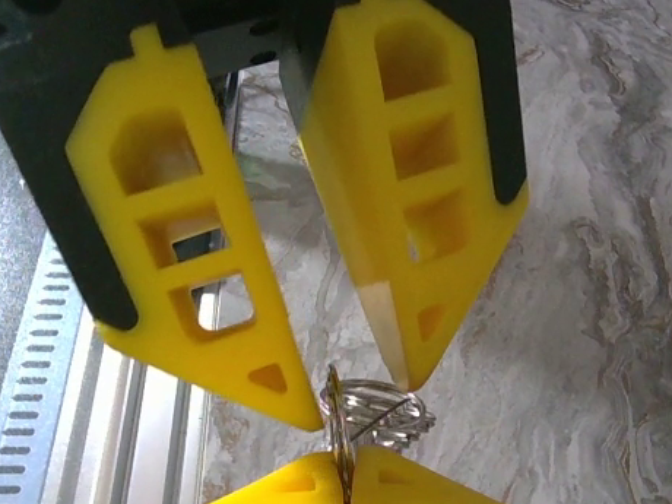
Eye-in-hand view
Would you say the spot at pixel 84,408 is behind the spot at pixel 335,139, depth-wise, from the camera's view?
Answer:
Yes.
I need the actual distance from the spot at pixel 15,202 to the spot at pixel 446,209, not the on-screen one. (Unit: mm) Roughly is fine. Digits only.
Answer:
423
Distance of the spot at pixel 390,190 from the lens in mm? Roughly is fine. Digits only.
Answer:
86
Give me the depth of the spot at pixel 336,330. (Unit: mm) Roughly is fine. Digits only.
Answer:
385
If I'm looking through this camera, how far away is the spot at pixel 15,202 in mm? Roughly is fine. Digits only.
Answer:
428
